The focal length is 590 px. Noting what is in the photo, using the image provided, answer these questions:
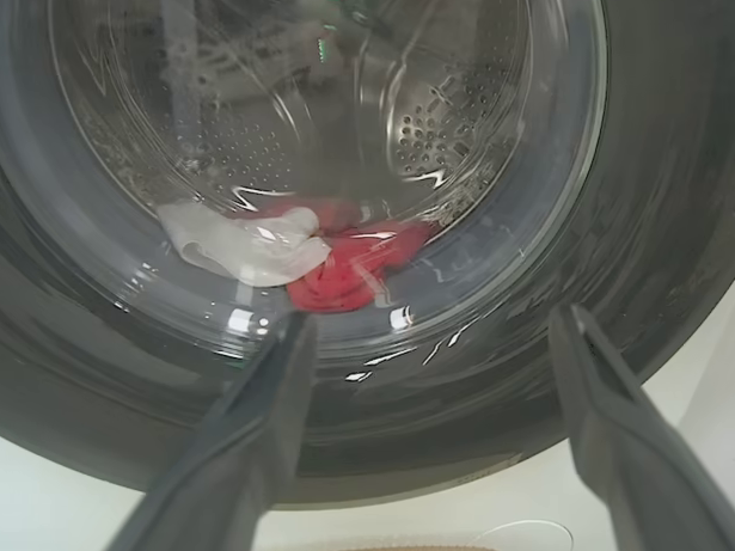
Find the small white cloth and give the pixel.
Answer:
(237, 242)

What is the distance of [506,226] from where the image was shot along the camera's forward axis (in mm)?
364

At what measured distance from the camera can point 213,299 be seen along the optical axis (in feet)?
1.25

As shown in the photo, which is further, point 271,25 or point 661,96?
point 271,25

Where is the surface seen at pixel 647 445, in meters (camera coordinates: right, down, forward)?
(0.034, 0.021, 0.067)

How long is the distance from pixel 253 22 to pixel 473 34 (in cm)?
12.8

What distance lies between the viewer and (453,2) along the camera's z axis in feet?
1.05

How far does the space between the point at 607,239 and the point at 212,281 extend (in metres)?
0.25

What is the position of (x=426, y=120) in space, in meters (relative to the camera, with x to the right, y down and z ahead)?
(0.039, -0.101, 0.375)

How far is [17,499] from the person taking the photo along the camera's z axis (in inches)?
16.49

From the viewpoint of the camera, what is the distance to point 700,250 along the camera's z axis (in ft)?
0.97

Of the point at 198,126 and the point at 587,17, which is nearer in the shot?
the point at 587,17

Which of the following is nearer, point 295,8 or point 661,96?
point 661,96

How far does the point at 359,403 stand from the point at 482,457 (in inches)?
3.36

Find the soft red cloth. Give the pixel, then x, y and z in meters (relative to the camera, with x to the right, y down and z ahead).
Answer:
[351, 265], at (-0.009, -0.006, 0.406)

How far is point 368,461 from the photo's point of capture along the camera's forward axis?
14.62 inches

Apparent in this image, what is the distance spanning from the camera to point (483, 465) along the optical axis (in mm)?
366

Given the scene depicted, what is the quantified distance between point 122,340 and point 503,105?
26.2 centimetres

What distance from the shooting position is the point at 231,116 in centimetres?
38.7
